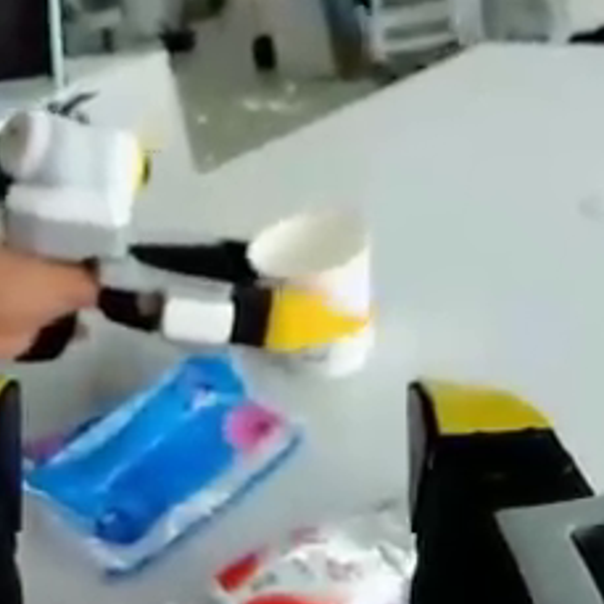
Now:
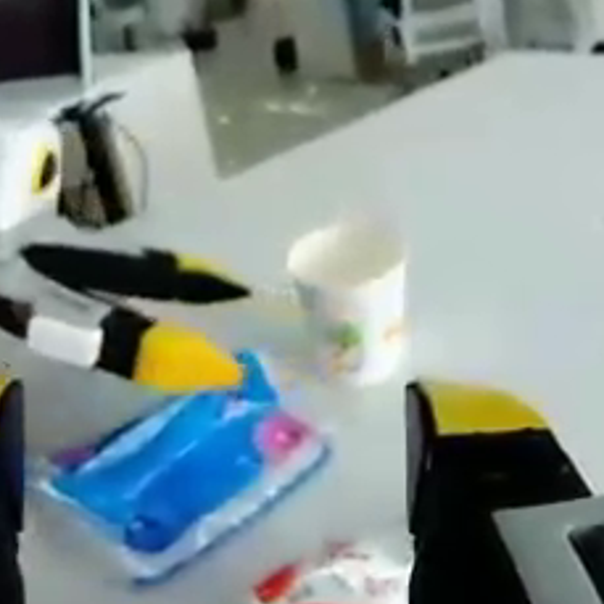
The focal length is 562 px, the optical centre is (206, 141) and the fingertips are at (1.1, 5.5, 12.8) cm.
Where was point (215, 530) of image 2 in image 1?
[186, 520]
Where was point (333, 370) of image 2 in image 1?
[301, 361]
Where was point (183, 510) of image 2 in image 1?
[154, 501]
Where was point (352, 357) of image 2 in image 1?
[319, 347]
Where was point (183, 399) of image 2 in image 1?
[151, 391]
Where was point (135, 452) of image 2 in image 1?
[104, 444]
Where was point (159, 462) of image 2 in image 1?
[129, 454]
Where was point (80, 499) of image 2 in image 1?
[50, 492]
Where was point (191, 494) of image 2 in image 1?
[162, 485]
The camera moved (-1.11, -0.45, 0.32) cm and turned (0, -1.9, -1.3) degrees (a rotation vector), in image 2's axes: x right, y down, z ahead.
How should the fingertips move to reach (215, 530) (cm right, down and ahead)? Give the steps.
Same point in image 1: (186, 520)
Lens distortion: too large to triangulate
Estimated depth ≈ 22.2 cm
Right of the camera ≈ 0.4 cm
Down from the camera ≈ 18.7 cm
Offset = (right, down, depth) - fingertips = (0.4, 18.7, 22.2) - (1.1, 5.5, 12.8) = (-0.7, 13.2, 9.4) cm
If I closed now, would that point be between the fingertips? no
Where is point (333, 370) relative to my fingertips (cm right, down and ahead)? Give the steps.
Same point in image 1: (301, 361)
Lens distortion: too large to triangulate
Estimated depth ≈ 31.2 cm
Right of the camera ≈ 7.6 cm
Down from the camera ≈ 13.8 cm
Offset = (right, down, depth) - fingertips = (7.6, 13.8, 31.2) - (1.1, 5.5, 12.8) = (6.5, 8.3, 18.4) cm
If I closed now, would that point be between the fingertips? no
